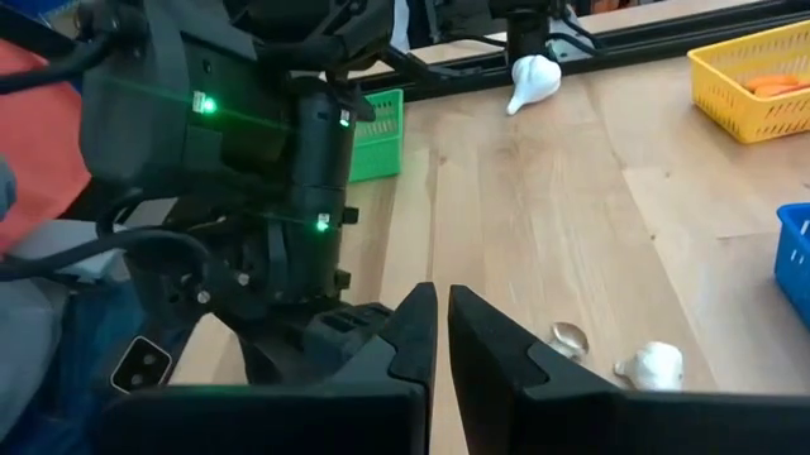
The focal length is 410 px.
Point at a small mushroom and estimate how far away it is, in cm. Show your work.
Location: (570, 339)
Edges: (552, 330), (588, 351)
Size in pixels = sqrt((588 - 552)^2 + (351 - 330)^2) = 42 px
Actual size ≈ 2.7 cm
Depth = focal length * actual size / size in pixels = 410 * 2.7 / 42 = 26.4 cm
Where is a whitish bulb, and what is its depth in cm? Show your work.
Location: (535, 71)
Edges: (513, 83), (557, 89)
Size in pixels = sqrt((557 - 513)^2 + (89 - 83)^2) = 44 px
Actual size ≈ 5.4 cm
Depth = focal length * actual size / size in pixels = 410 * 5.4 / 44 = 50.3 cm
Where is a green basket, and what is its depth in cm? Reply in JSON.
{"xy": [372, 151], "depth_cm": 45.7}
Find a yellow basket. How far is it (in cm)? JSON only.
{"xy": [768, 52], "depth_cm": 42.7}
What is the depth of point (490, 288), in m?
0.347
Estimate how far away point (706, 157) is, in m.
0.393
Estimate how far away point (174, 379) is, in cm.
35.5
